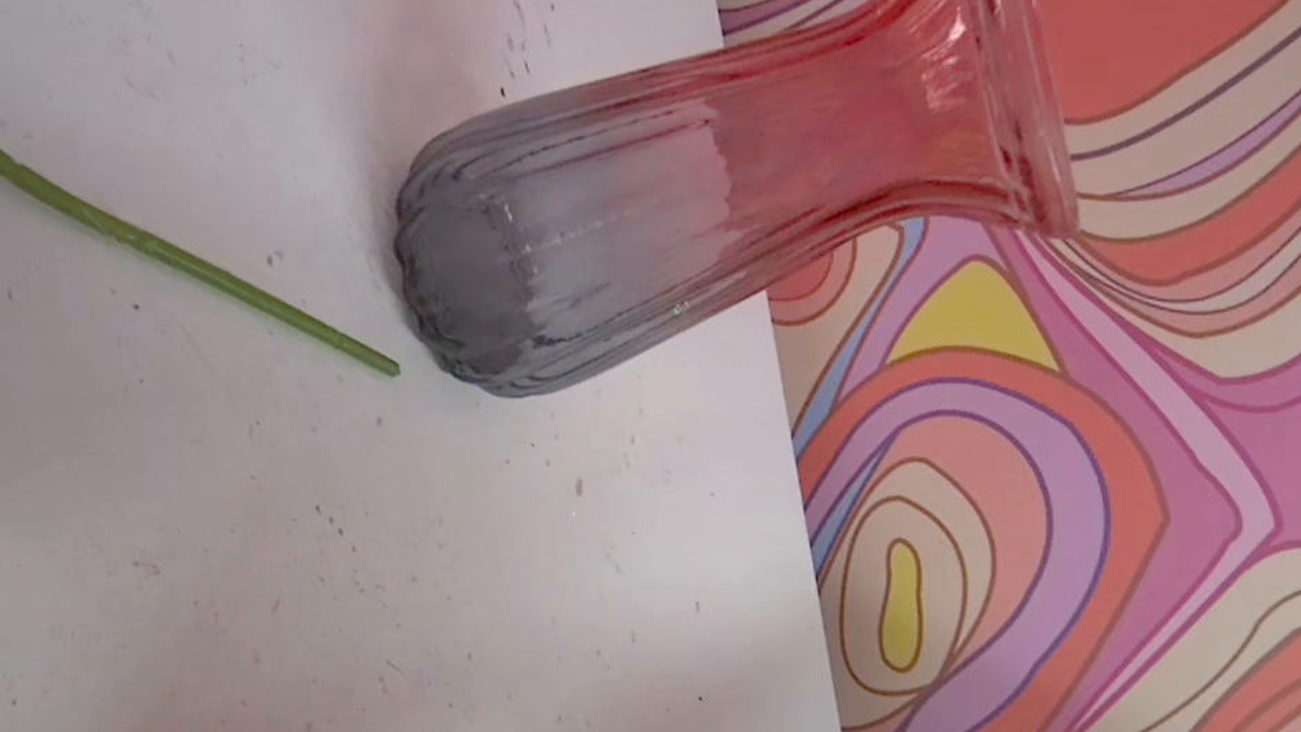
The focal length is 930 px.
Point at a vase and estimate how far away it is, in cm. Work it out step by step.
Pixel: (600, 210)
Endpoints: (395, 245), (1042, 49)
Size in the image = sqrt((1042 - 395)**2 + (245 - 49)**2) = 676 px
Real size ~ 20.8 cm
Depth = focal length * real size / size in the image = 930 * 20.8 / 676 = 28.6 cm
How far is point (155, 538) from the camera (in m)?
0.251
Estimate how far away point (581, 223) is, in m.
0.312
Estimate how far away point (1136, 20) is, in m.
0.621
